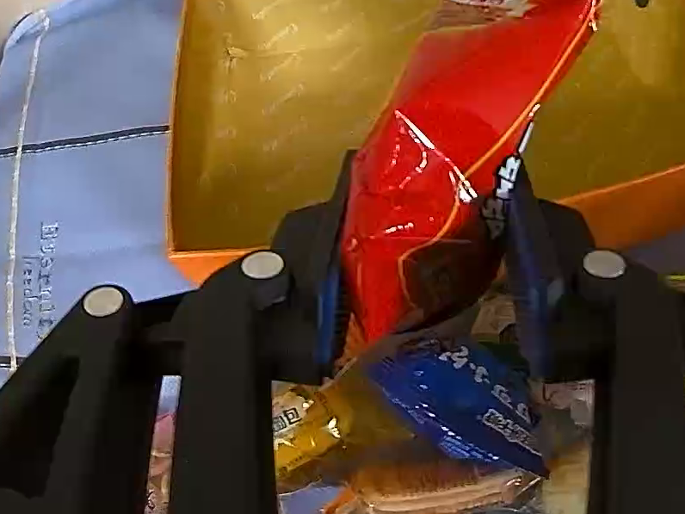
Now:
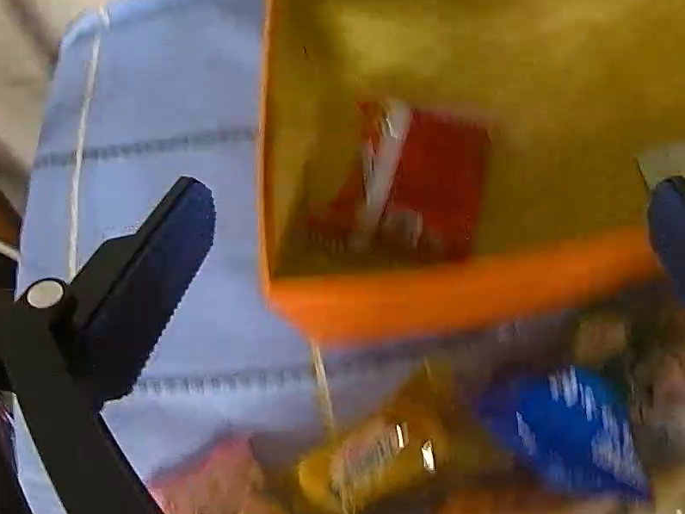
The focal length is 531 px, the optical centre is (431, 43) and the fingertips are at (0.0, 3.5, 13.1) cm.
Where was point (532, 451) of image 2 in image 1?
[428, 427]
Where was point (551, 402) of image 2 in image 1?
[443, 379]
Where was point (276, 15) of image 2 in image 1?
[190, 15]
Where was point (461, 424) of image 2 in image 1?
[366, 401]
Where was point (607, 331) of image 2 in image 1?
[501, 310]
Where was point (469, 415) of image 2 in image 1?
[374, 393]
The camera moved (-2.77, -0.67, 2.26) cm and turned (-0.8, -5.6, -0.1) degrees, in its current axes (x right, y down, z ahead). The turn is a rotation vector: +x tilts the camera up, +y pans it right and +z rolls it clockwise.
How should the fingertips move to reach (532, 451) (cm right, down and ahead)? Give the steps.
Match in image 1: (428, 427)
Lens distortion: too large to triangulate
Estimated depth ≈ 18.7 cm
Right of the camera ≈ 4.6 cm
Down from the camera ≈ 18.7 cm
Offset = (right, down, depth) - fingertips = (4.6, 18.7, 18.7) - (0.0, 3.5, 13.1) = (4.6, 15.2, 5.6) cm
If I closed now, would that point be between the fingertips? no
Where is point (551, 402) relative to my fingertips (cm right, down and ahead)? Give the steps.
Match in image 1: (443, 379)
Lens distortion: too large to triangulate
Estimated depth ≈ 20.0 cm
Right of the camera ≈ 5.6 cm
Down from the camera ≈ 16.6 cm
Offset = (right, down, depth) - fingertips = (5.6, 16.6, 20.0) - (0.0, 3.5, 13.1) = (5.6, 13.1, 6.9) cm
If I closed now, would that point be between the fingertips? no
